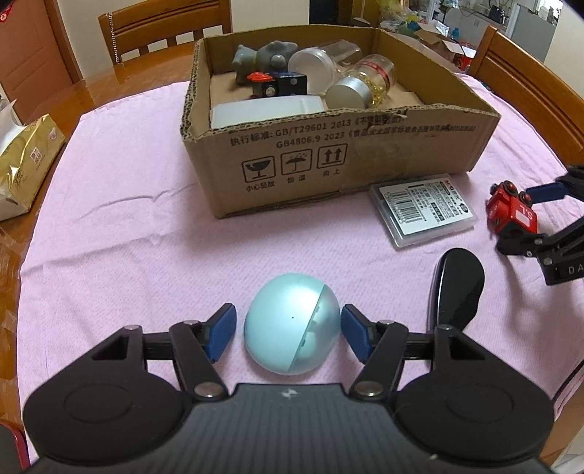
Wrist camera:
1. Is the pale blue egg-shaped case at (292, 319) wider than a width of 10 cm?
no
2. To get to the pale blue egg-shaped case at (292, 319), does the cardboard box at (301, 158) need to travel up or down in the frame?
down
